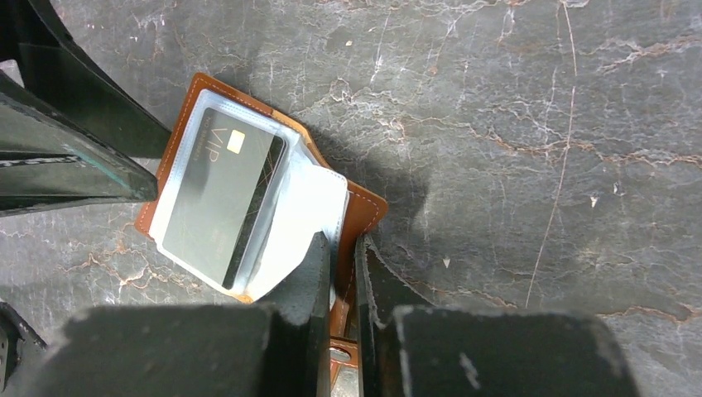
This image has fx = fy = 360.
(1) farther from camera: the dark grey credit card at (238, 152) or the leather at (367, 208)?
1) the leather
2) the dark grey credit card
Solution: 2
